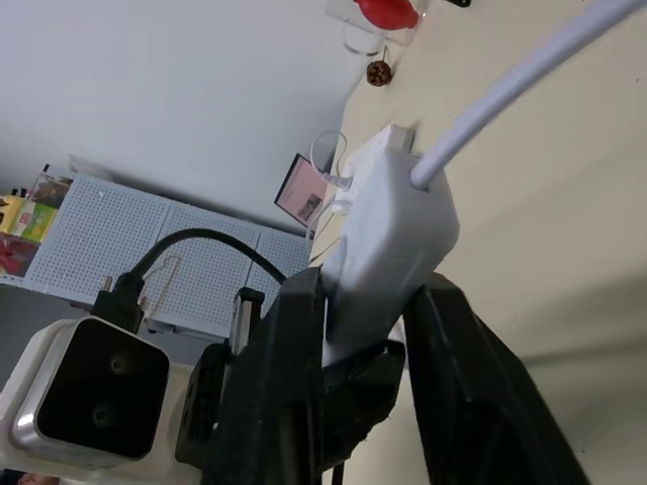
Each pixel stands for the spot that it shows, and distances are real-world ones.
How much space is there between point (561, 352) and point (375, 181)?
0.144m

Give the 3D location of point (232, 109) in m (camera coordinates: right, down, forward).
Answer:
(-0.208, -0.320, 0.958)

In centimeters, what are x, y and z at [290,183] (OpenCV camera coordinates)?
(-7.5, -16.0, 108.7)

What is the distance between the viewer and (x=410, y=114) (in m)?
0.478

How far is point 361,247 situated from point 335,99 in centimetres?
85.3

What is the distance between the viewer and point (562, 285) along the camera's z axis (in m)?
0.181

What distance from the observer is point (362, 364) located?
8.7 cm

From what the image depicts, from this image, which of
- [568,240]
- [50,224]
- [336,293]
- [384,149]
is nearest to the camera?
[336,293]

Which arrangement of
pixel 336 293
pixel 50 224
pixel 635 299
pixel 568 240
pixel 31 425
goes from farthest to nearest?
pixel 50 224, pixel 568 240, pixel 635 299, pixel 31 425, pixel 336 293

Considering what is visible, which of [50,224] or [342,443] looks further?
[50,224]

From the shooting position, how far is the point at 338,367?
0.093 meters

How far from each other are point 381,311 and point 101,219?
4.795 ft

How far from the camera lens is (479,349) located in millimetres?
65

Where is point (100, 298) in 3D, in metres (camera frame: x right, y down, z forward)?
(-0.093, 0.024, 0.170)

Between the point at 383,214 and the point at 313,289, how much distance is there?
0.019 m

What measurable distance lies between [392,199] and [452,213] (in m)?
0.011

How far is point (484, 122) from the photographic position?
6.6 cm

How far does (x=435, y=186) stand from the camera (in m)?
0.074

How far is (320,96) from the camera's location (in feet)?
2.851

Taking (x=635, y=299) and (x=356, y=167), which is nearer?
(x=635, y=299)

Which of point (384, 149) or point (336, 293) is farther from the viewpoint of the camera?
point (384, 149)

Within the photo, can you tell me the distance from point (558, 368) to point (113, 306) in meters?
0.193

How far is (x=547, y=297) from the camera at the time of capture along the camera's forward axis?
7.36 inches
